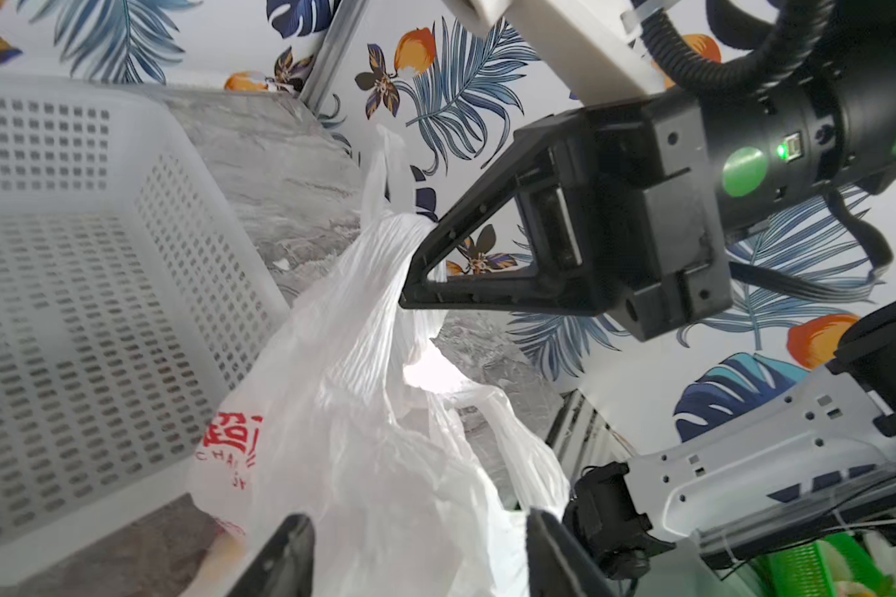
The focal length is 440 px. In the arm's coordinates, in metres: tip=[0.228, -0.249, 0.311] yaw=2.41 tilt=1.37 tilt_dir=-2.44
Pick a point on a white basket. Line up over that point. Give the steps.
White basket: pixel (45, 300)
Where the gripper would land: below the picture
Error right in the picture ≈ -0.186 m
Error up in the picture ≈ 0.232 m
Picture right, in the arm's axes = (cos(yaw), sin(yaw)) = (cos(2.41), sin(2.41)) = (-0.744, 0.668)
Picture up, in the arm's axes = (-sin(yaw), cos(yaw)) = (-0.668, -0.744)
Move = error right × picture right + error up × picture up = -0.186 × (-0.744, 0.668) + 0.232 × (-0.668, -0.744) = (-0.017, -0.297) m
Goal = tip + move = (0.228, -0.249) + (-0.017, -0.297) = (0.211, -0.546) m
Length of the move = √((-0.017)² + (-0.297)²) = 0.297 m
Lined up already (within 0.02 m)? 0.297 ≥ 0.02, so no
